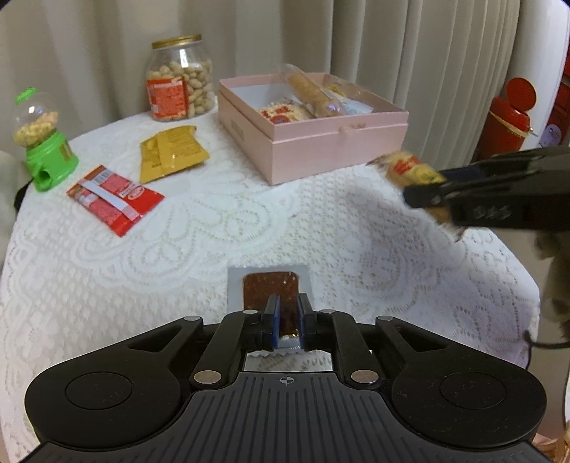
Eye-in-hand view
Query: From where the camera stands, is the red packet at pixel (114, 199) or the peanut jar at pixel (179, 93) closer? Answer in a sentence.
Result: The closer one is the red packet.
Query: From where the camera stands, is the yellow packet at pixel (171, 152) or the spot at pixel (101, 69) closer? Answer in a sentence.
Result: The closer one is the yellow packet at pixel (171, 152).
Query: From where the camera stands, is the pink box at pixel (320, 142) or the spot at pixel (203, 14) closer? Answer in a sentence.
Result: The closer one is the pink box at pixel (320, 142).
Query: From where the camera stands, is the spot at pixel (431, 349) or the spot at pixel (481, 140) closer? Answer in a sentence.
Result: The closer one is the spot at pixel (431, 349).
Query: From where the camera stands, is the spot at pixel (359, 262) or the spot at pixel (169, 426) closer? Answer in a sentence.
Result: The closer one is the spot at pixel (169, 426).
Query: Estimate the camera's range to the spot at pixel (241, 246). Tell me briefly.
Result: Close to 21.9 cm.
Query: In the actual world, the spot at pixel (101, 69) is how far from the red packet at pixel (114, 199)? Tell me briefly.
Result: Estimated: 33.3 cm.
